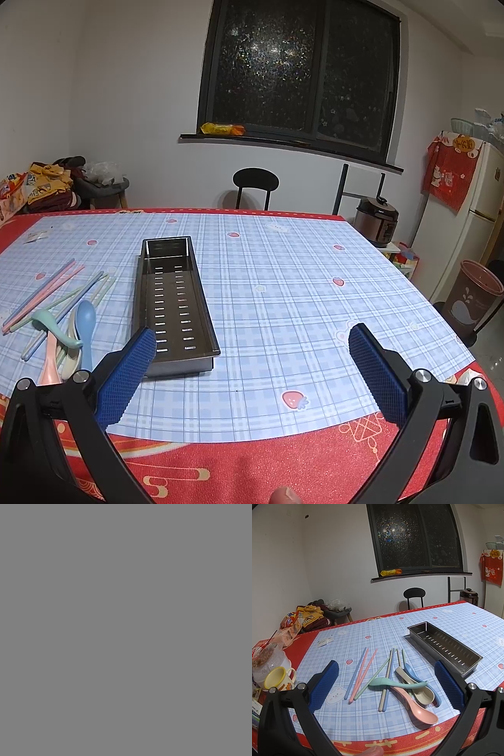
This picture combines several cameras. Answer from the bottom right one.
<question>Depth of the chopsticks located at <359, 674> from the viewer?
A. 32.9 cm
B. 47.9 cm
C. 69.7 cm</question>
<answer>A</answer>
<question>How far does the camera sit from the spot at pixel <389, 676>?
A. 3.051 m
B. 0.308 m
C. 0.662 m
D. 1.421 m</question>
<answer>B</answer>
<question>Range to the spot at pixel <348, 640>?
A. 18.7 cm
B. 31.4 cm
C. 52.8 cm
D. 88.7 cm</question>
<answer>C</answer>
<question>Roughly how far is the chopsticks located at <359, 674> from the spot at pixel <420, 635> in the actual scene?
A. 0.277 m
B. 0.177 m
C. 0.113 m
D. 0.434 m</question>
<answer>A</answer>
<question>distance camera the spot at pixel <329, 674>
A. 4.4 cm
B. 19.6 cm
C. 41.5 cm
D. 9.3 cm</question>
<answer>D</answer>
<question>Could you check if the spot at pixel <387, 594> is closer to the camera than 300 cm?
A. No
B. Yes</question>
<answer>B</answer>
